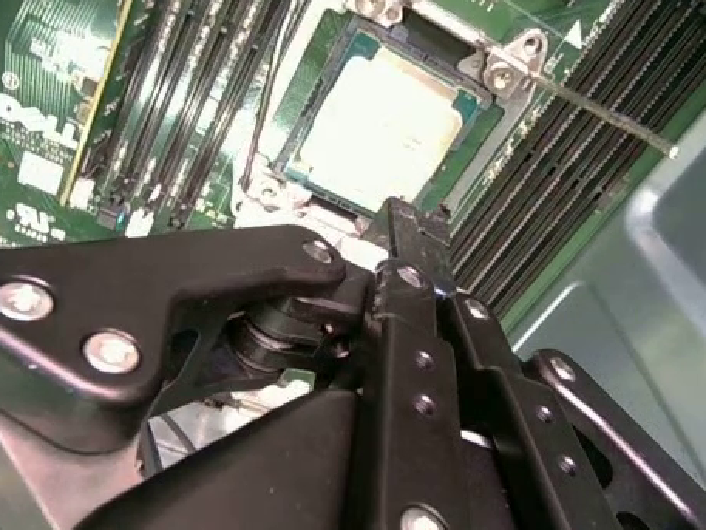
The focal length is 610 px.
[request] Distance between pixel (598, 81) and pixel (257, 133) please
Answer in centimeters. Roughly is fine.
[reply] My estimate is 11 centimeters.
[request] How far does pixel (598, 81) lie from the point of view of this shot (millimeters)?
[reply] Close to 194 millimeters.
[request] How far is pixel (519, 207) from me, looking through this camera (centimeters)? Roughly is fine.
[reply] 22 centimeters from the camera.
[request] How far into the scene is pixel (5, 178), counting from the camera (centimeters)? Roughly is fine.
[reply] About 21 centimeters from the camera.
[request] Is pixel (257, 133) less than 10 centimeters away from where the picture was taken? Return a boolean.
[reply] False
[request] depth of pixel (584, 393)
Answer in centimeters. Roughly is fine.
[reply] It's 11 centimeters away.
